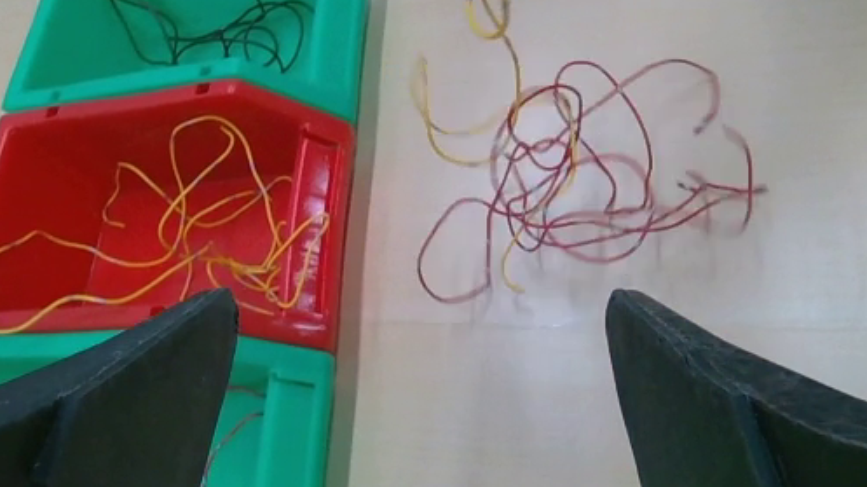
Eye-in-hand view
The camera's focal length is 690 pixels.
* **the red plastic bin at 47,178 approach-axis distance ahead of gripper:** 17.1 centimeters
* **hand lateral shift for the green plastic bin at 86,51:** left 20.7 centimeters
* **fingers to the green plastic bin at 86,51 forward along the approach axis:** 25.4 centimeters
* **the red plastic bin at 47,178 L/R of the jaws:** left
